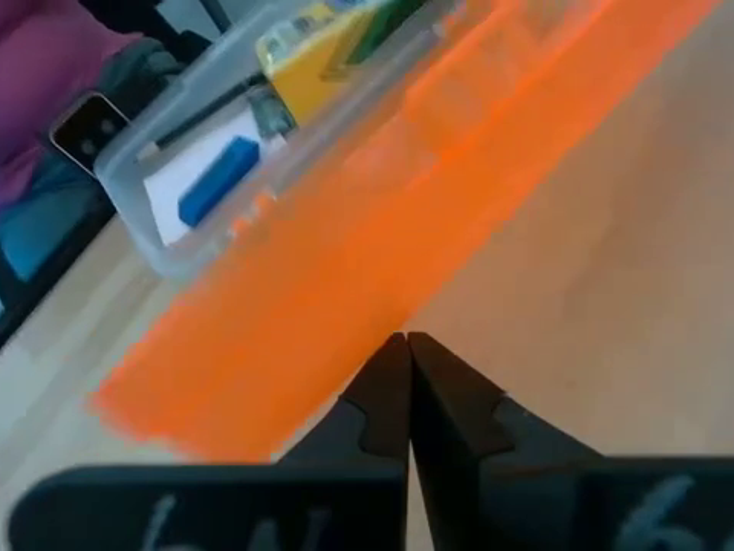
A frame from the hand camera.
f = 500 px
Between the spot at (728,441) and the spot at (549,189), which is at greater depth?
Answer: The spot at (549,189)
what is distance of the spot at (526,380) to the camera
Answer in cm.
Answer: 14.7 centimetres
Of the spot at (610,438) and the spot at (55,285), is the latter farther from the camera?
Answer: Yep
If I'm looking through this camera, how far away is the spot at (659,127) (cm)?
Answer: 17.8 centimetres
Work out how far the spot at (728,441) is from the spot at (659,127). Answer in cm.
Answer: 11.2 centimetres
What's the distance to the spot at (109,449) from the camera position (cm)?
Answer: 21.1 centimetres
